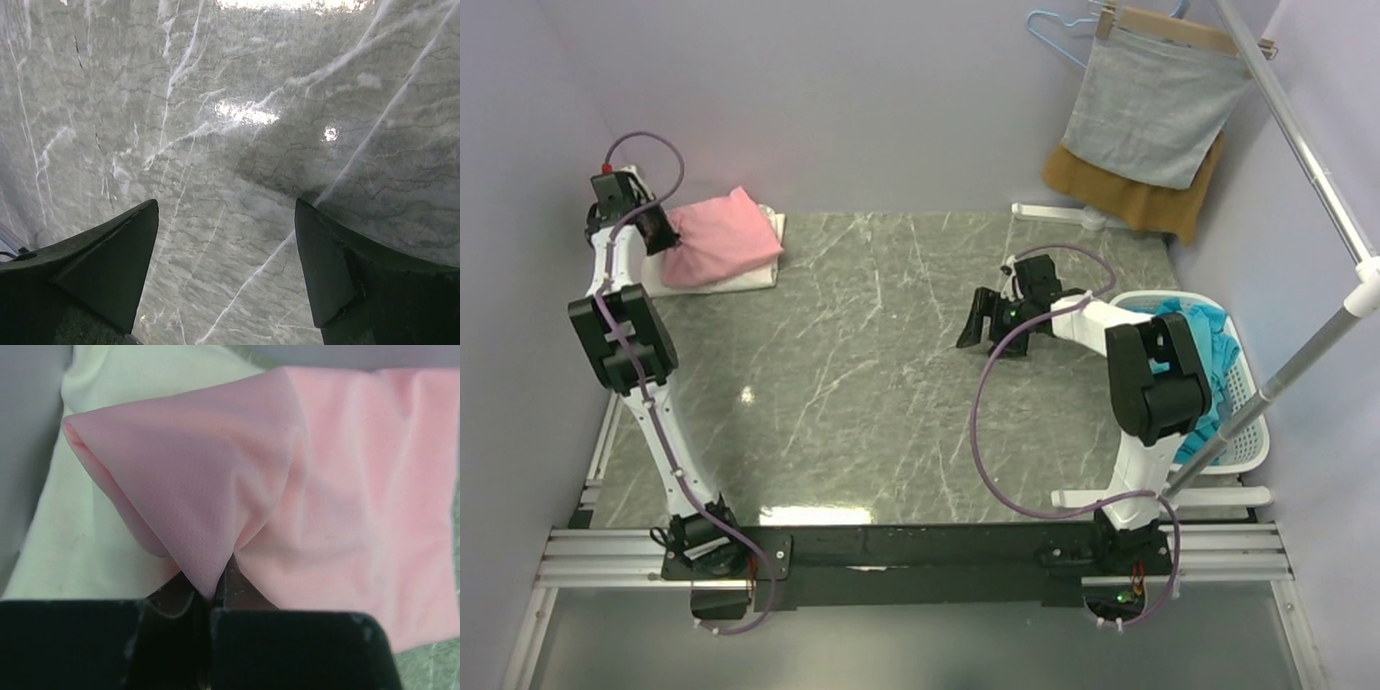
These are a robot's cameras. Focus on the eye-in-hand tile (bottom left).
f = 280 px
Measured at the fingertips, my distance to the pink t-shirt seen at (345, 482) is 103 mm.
The lateral offset of the cream t-shirt seen at (80, 540) from the gripper fingertips is 91 mm left.
